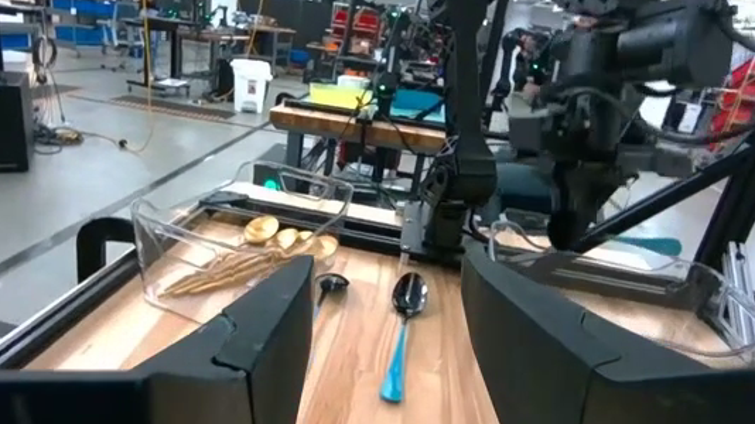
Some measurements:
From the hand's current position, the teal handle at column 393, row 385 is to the right.
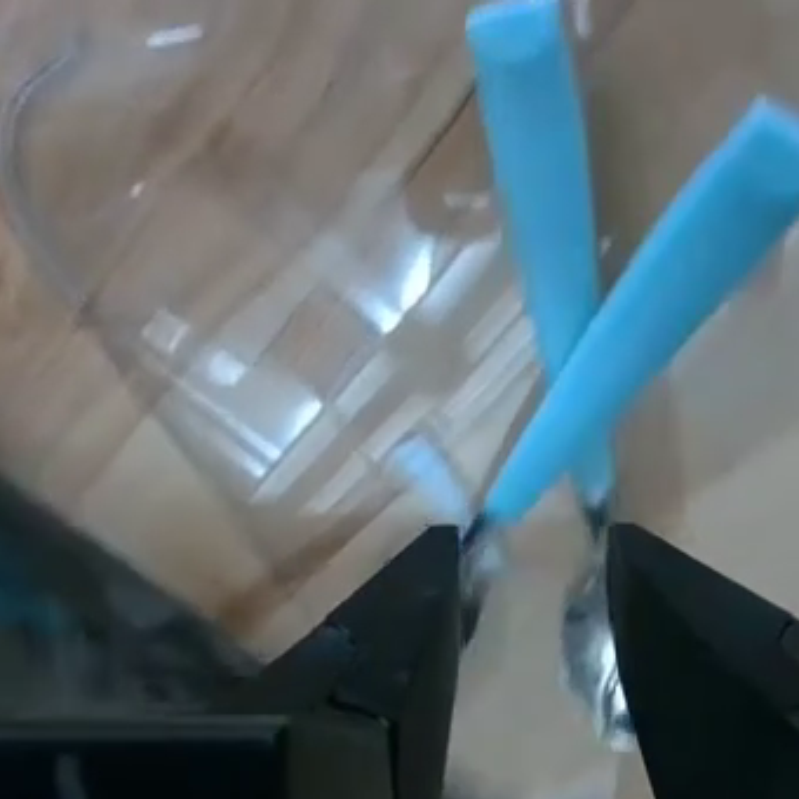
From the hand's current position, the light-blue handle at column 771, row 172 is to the right.
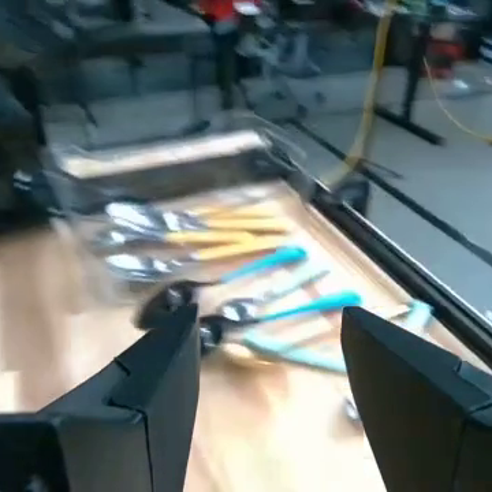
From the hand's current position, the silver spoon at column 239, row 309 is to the left.
